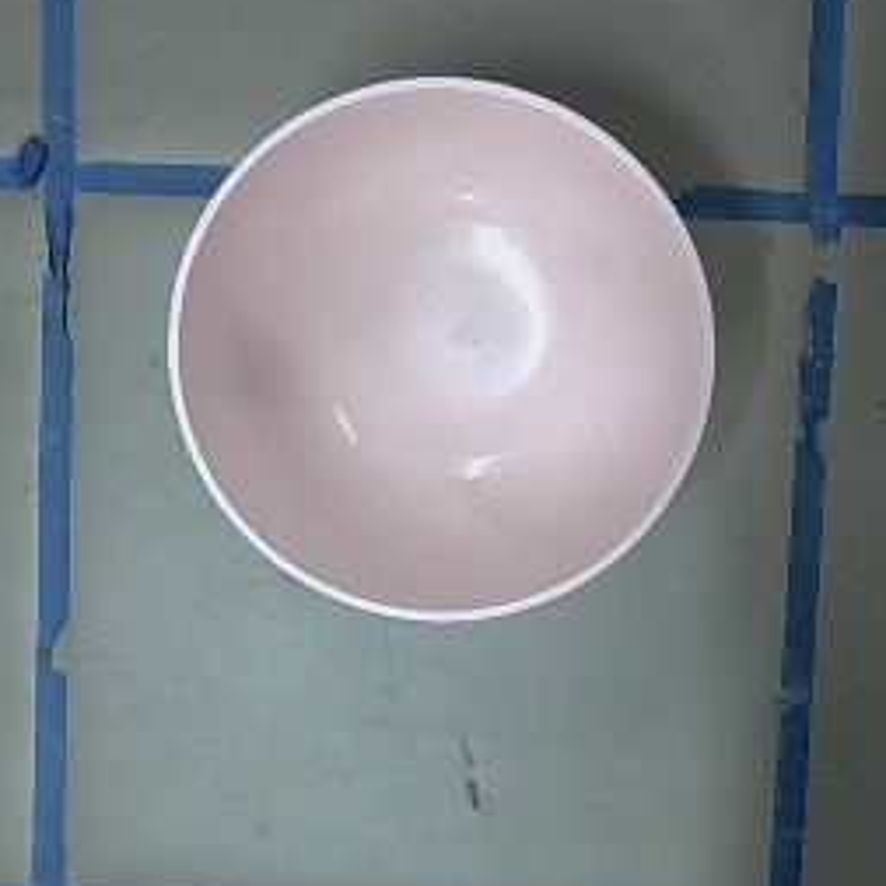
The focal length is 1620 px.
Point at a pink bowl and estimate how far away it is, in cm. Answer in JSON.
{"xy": [439, 348], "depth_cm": 50.4}
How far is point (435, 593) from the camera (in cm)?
45.7
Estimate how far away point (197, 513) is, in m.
0.52
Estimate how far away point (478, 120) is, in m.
0.46
